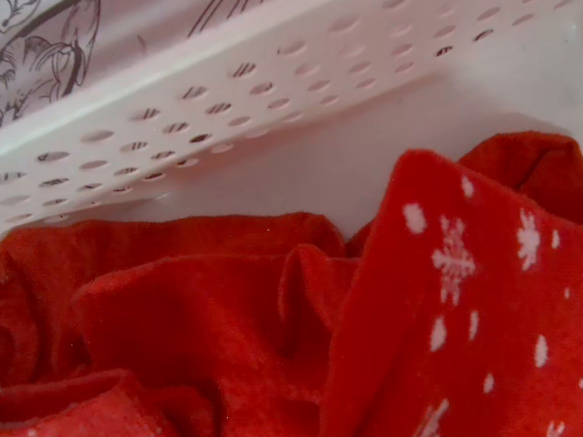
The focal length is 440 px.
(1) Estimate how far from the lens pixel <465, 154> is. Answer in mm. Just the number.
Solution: 172
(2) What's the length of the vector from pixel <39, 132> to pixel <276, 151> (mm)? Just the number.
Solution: 86
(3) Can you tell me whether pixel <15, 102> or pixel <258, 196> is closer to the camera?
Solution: pixel <258, 196>
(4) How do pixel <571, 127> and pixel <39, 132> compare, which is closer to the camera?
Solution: pixel <39, 132>
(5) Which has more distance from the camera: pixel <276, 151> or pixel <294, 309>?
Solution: pixel <276, 151>
